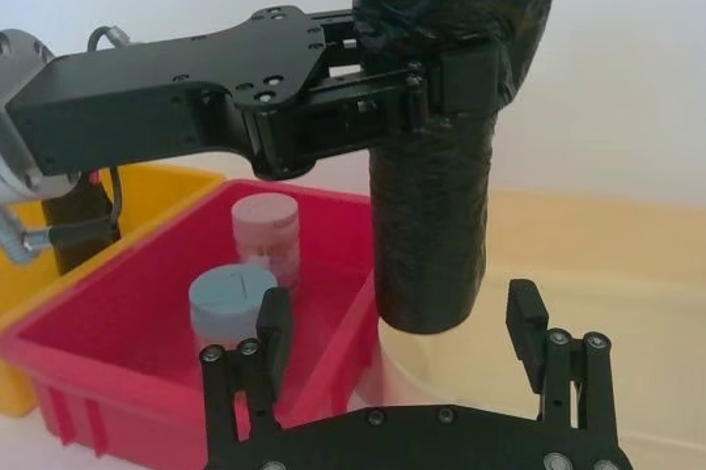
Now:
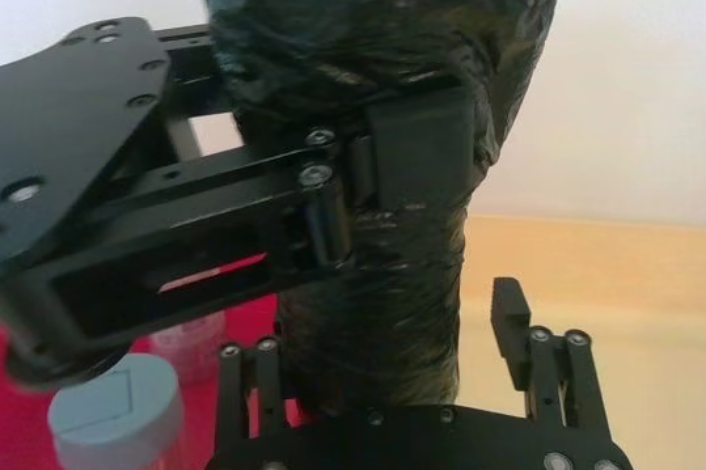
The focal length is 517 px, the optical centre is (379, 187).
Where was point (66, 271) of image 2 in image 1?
[303, 116]
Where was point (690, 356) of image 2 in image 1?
[696, 321]
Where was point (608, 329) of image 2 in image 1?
[624, 295]
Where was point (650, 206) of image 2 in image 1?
[668, 191]
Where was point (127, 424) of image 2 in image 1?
[244, 304]
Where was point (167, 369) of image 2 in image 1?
[268, 275]
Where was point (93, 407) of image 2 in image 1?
[218, 293]
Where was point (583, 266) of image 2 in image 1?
[604, 239]
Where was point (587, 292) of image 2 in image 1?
[607, 263]
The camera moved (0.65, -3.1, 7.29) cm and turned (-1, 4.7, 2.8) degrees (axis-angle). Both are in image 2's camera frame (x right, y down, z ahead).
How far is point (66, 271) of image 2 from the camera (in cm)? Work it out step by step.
Match in image 1: (303, 116)
Lens distortion: small
With the camera's turn undone = (303, 116) rotated by (1, -4.7, -2.8) degrees = (255, 110)
Parallax in x = 255 - 66 = 189 px
Pixels from centre = 255 - 379 = -124 px
Depth = (focal length · move right - pixels from centre · move ahead) / parallax = (517 · 0.65 - (-124) · 7.29) / 189 = (336.05 - (-903.96)) / 189 = 1240.01 / 189 = 6.6 cm
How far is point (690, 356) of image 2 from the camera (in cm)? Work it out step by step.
Match in image 1: (696, 321)
Lens distortion: small
With the camera's turn undone = (696, 321) rotated by (1, -4.7, -2.8) degrees = (645, 292)
Parallax in y = 292 - 356 = -64 px
Pixels from centre = 292 - 187 = 105 px
Depth = (focal length · move down - pixels from centre · move ahead) / parallax = (517 · (-3.1) - 105 · 7.29) / (-64) = (-1602.7 - 765.45) / (-64) = -2368.15 / (-64) = 37.0 cm
